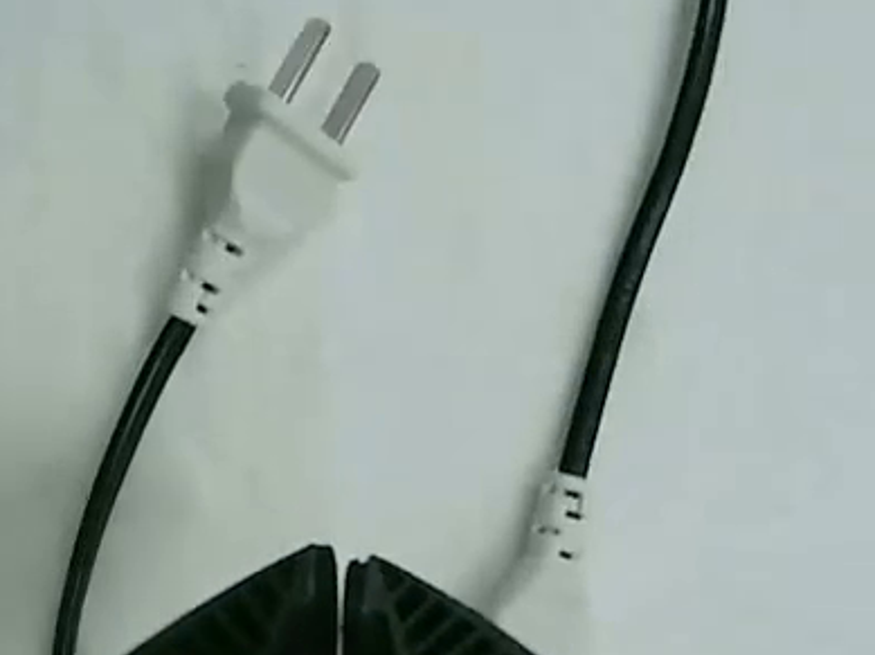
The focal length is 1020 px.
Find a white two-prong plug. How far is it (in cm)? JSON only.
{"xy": [277, 163], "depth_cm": 16.9}
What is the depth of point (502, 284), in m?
0.192
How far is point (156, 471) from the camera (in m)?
0.182
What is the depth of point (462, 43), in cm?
19.1
